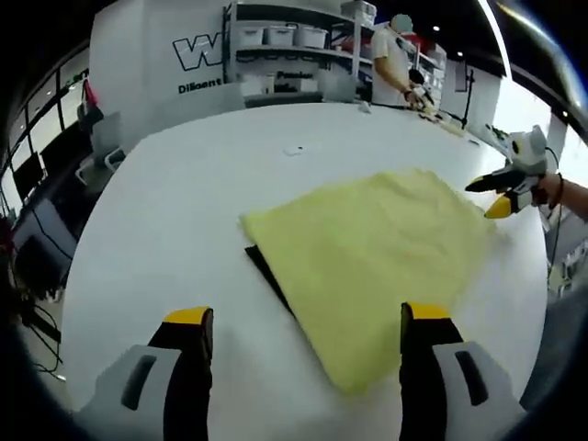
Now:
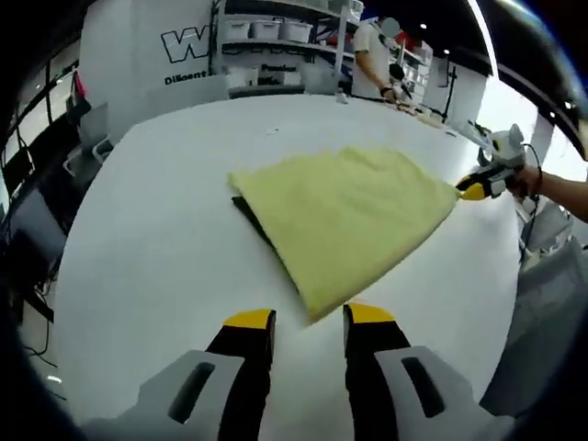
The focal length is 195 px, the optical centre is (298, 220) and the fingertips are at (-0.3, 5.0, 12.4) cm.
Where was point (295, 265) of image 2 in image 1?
[321, 343]
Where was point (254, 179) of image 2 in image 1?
[270, 224]
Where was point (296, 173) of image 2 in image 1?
[318, 211]
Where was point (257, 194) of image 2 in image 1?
[274, 245]
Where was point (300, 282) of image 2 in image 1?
[328, 363]
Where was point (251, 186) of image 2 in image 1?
[266, 233]
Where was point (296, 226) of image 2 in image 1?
[320, 286]
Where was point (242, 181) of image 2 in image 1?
[255, 226]
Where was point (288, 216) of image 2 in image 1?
[311, 274]
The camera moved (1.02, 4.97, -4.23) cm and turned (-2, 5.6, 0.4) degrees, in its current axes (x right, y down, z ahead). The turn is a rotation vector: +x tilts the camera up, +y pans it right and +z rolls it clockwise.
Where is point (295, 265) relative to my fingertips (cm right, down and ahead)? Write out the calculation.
Match in image 1: (321, 343)
Lens distortion: too large to triangulate
Estimated depth ~ 16.7 cm
Right of the camera = (x - centre x) * depth / focal length = (295 - 298) * 16.7 / 195 = -0.3 cm
Down from the camera = (y - centre y) * depth / focal length = (265 - 220) * 16.7 / 195 = 3.9 cm
From the fingertips = (right, down, depth) - fingertips = (-0.3, 3.9, 16.7) - (-0.3, 5.0, 12.4) = (0.0, -1.1, 4.3) cm
Between the fingers? no
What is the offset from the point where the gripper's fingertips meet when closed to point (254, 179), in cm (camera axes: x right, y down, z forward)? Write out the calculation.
Match in image 1: (270, 224)
Lens distortion: small
Corrected for the turn = (270, 224) rotated by (2, -5.6, -0.4) degrees = (250, 217)
Shift in y = 217 - 179 = 38 px
Pixels from centre = 217 - 220 = -3 px
Depth = (focal length * move down - pixels from centre * move ahead) / shift = (195 * 4.97 - (-3) * (-4.23)) / 38 = (969.15 - 12.69) / 38 = 956.46 / 38 = 25.2 cm
Right of the camera ~ -5.8 cm
Down from the camera ~ -5.4 cm
From the fingertips = (right, down, depth) - fingertips = (-5.8, -5.4, 25.2) - (-0.3, 5.0, 12.4) = (-5.5, -10.4, 12.8) cm
Between the fingers? no
